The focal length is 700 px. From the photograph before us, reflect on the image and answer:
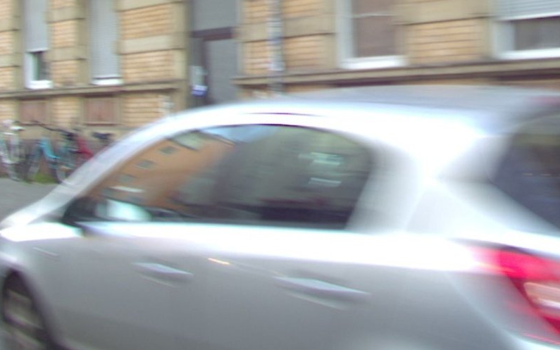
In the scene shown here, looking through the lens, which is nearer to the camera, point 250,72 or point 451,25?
point 451,25

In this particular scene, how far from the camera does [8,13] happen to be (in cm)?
1409

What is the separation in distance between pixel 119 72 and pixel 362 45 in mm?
4874

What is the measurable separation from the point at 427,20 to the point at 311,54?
1764mm

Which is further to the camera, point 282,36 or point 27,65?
point 27,65

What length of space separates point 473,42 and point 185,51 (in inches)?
193

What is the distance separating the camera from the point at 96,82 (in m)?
12.6

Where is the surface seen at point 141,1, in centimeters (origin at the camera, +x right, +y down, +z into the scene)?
(-210, -262, 1103)

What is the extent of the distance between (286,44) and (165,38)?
253 centimetres

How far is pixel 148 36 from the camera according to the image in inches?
433

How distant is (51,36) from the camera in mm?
13039

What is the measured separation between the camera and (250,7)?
9.38 m

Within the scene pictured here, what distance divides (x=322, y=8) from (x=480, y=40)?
226 cm

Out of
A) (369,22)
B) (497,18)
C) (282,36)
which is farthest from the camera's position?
(282,36)

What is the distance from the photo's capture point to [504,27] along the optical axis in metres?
7.04

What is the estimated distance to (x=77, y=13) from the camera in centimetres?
1235

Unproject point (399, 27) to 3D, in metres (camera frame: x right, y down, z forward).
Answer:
(1.40, -1.68, 8.06)

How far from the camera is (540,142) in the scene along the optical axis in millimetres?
2090

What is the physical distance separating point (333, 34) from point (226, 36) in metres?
2.09

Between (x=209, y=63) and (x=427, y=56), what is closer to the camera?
(x=427, y=56)

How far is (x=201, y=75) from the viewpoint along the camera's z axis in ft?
34.3

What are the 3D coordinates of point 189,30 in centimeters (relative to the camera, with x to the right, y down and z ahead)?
(-132, -211, 1064)

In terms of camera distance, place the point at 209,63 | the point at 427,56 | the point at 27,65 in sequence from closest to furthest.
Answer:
the point at 427,56 < the point at 209,63 < the point at 27,65
